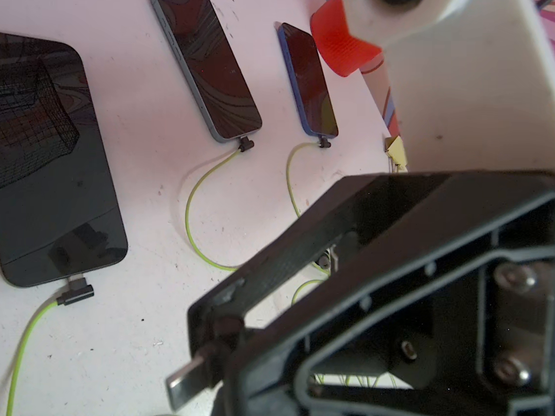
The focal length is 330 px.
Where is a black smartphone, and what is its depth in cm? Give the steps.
Pixel: (55, 218)
Edges: (11, 34), (69, 275)
Apparent span = √((69 - 11)² + (275 - 34)²) = 248 px
Physical span ≈ 14.9 cm
Depth = focal length × physical span / apparent span = 330 × 14.9 / 248 = 19.8 cm
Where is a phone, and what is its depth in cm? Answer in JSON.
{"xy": [183, 7], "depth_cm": 31.8}
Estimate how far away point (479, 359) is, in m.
0.075
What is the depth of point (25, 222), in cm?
18.9
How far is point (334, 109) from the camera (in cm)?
47.3
